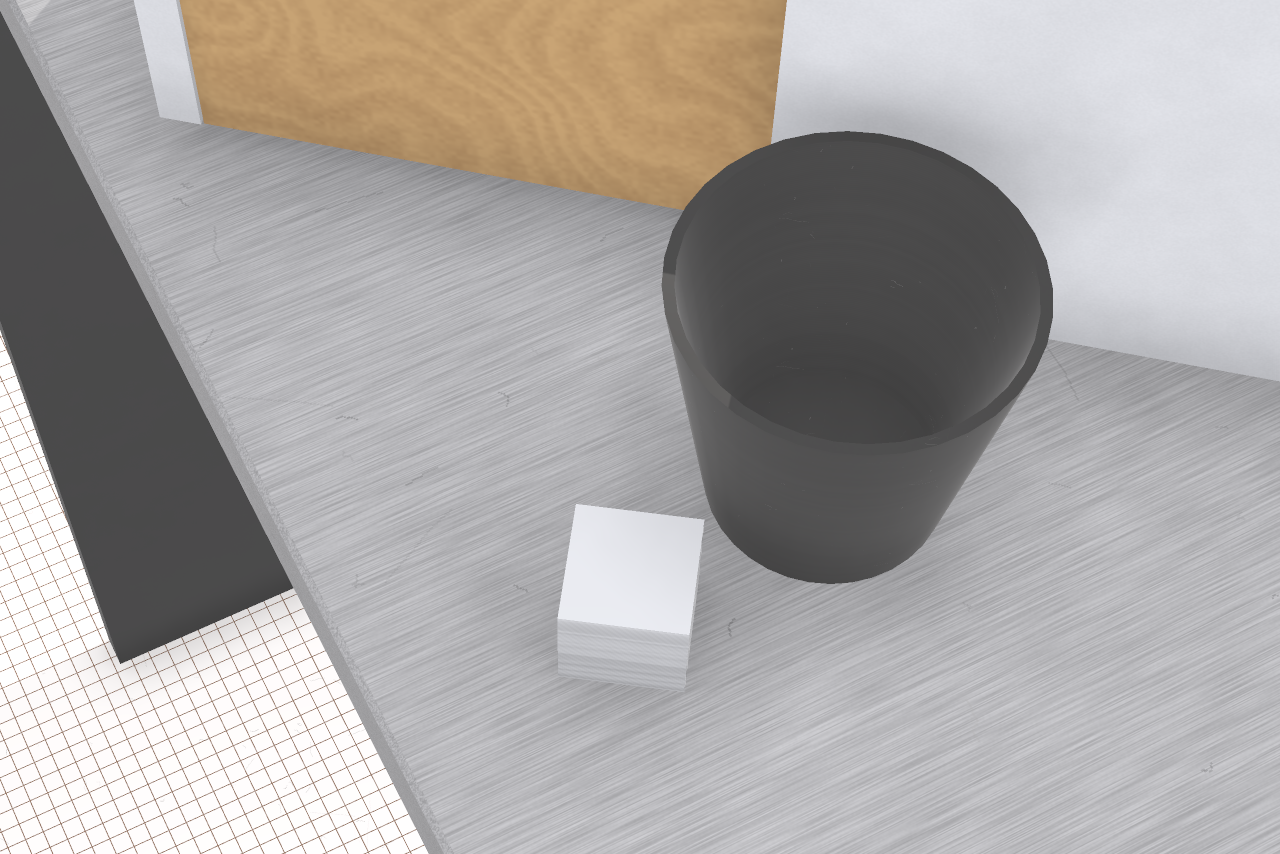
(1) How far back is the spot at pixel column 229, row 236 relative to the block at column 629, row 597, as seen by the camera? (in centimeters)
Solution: 9.1 centimetres
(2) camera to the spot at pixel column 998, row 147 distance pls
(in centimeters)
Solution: 62.0 centimetres
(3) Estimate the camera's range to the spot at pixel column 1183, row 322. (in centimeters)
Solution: 66.5 centimetres
